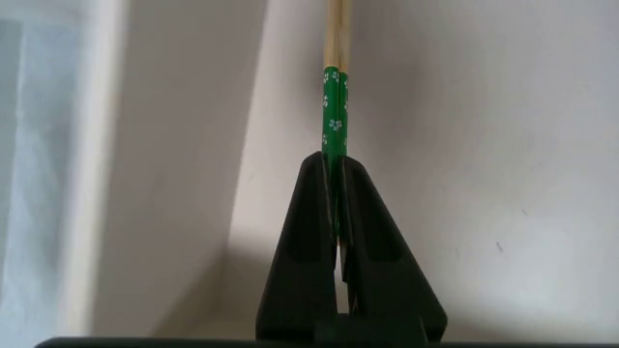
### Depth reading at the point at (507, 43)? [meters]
0.198

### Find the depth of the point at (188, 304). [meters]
0.252

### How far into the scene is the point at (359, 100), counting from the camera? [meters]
0.226

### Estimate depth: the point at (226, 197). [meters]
0.270

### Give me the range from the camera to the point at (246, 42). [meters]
0.250

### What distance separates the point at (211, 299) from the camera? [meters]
0.278

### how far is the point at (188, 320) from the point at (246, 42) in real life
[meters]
0.228

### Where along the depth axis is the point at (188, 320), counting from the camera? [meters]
0.255

